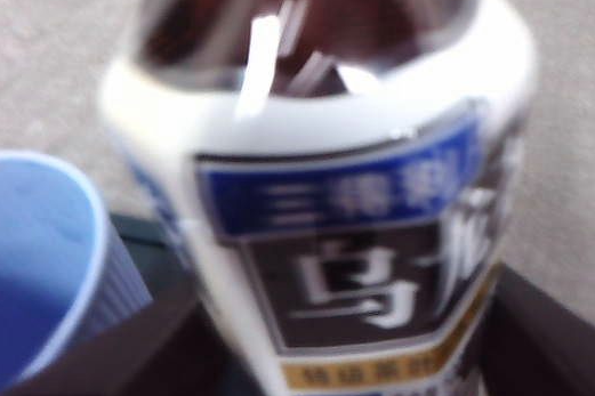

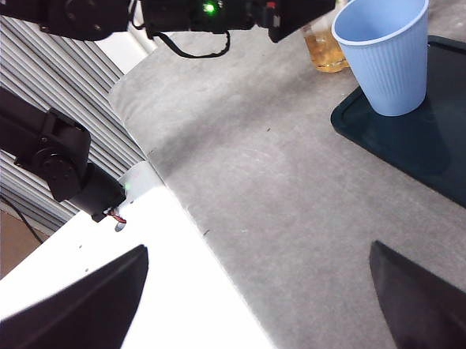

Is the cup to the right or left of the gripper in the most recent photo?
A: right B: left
A
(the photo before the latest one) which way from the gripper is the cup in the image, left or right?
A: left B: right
A
